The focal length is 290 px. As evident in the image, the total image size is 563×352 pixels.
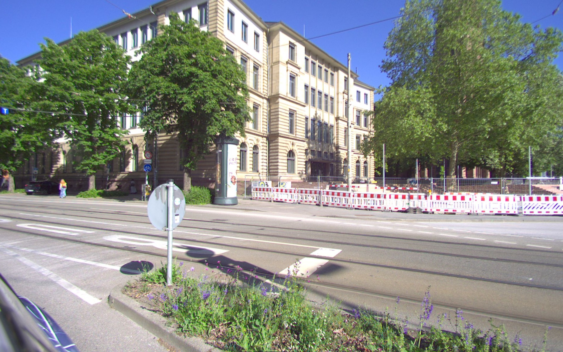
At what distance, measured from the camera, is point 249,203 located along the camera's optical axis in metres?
21.7

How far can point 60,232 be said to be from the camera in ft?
28.2

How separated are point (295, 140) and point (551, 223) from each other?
1044 inches

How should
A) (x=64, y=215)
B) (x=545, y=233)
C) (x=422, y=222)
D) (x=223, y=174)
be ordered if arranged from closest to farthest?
1. (x=545, y=233)
2. (x=422, y=222)
3. (x=64, y=215)
4. (x=223, y=174)

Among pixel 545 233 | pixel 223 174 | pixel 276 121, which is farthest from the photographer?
pixel 276 121

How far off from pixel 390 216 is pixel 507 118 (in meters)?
20.7

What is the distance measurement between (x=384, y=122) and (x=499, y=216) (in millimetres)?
16539

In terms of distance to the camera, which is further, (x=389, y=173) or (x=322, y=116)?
(x=389, y=173)

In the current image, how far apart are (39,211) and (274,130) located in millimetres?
23563

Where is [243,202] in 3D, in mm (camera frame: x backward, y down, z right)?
(-22231, 2043, -2523)

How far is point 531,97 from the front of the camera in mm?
26028

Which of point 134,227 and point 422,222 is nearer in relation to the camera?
point 134,227

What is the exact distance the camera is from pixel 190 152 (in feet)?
65.8

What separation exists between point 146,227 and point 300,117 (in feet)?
98.4

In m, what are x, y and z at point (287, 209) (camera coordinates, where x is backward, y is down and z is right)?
(-17.69, 2.03, 0.65)

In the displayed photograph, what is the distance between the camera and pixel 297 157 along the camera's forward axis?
120 ft

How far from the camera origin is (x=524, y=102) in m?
24.5

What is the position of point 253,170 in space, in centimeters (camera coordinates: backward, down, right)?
(-3328, -51, -267)

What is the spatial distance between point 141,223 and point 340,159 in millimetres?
38319

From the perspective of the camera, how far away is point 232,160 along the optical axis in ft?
64.0

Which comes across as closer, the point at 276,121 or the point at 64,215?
the point at 64,215

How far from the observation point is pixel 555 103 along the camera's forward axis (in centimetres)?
2679

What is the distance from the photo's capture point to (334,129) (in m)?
45.5
